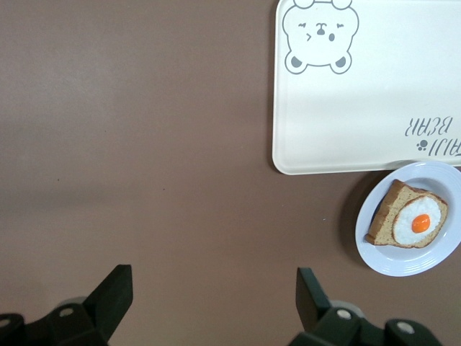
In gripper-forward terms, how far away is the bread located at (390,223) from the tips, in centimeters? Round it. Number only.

30

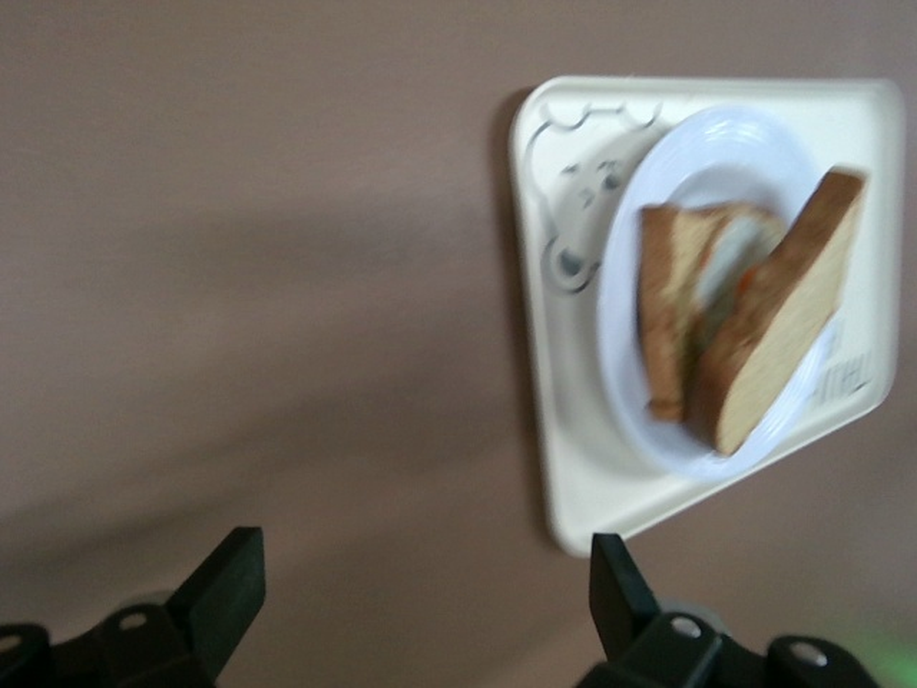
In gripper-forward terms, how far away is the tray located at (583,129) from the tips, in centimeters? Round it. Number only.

16

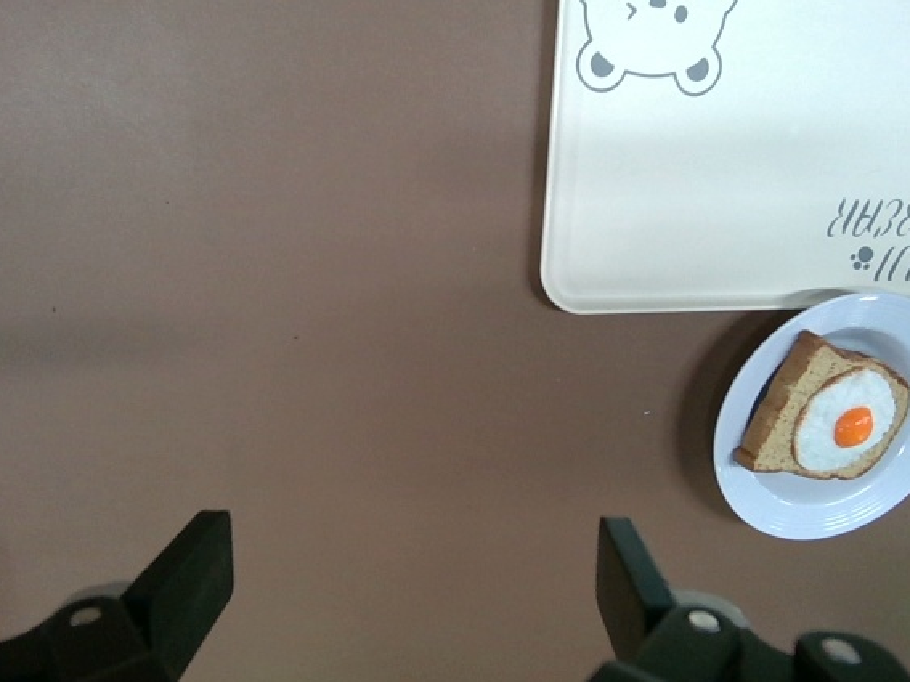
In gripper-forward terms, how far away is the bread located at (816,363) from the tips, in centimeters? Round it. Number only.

30

